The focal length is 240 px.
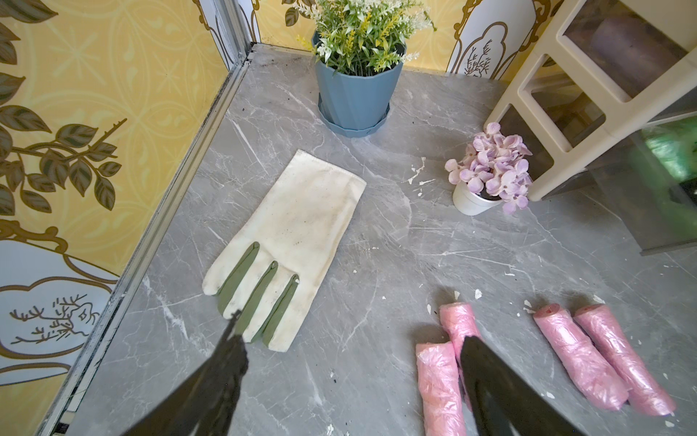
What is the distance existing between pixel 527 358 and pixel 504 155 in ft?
0.77

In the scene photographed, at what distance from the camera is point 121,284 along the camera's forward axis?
1.155ft

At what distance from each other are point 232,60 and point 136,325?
20.25 inches

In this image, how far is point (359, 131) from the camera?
0.42 metres

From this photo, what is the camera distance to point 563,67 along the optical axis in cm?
29.9

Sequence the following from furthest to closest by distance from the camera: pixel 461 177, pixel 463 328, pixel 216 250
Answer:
pixel 216 250, pixel 461 177, pixel 463 328

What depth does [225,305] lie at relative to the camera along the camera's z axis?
30.0cm

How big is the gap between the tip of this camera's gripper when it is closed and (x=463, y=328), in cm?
23.6

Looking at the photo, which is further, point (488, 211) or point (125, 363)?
point (488, 211)

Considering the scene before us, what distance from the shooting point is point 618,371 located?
0.28 m

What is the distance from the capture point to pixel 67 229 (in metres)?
0.29

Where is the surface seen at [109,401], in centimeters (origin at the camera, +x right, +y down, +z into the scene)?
(-26.4, 19.4, 26.6)

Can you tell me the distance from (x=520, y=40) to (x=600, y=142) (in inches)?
12.46

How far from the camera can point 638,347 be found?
12.18 inches

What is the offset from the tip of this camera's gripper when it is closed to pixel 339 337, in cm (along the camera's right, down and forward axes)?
(-1.4, 9.5, 20.6)

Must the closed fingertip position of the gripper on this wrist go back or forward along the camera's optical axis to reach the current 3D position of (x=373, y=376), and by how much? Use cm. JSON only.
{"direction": "forward", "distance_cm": 19.0}

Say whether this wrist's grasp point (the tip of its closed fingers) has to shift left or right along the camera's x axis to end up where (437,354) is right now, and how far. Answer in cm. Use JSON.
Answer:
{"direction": "right", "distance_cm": 9.5}

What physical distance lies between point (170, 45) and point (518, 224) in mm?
609

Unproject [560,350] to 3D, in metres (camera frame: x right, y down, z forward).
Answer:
(0.248, 0.154, 0.288)

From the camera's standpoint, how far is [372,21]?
0.936ft

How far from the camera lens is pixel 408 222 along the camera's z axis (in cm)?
37.0

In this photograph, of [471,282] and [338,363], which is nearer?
[338,363]

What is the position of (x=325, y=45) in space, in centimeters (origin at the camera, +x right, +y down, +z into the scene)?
(-3.0, -18.2, 28.6)

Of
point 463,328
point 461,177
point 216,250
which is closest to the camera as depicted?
point 463,328

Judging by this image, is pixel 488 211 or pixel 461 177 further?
pixel 488 211

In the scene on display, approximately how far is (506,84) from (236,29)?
0.58m

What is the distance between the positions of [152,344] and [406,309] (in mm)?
310
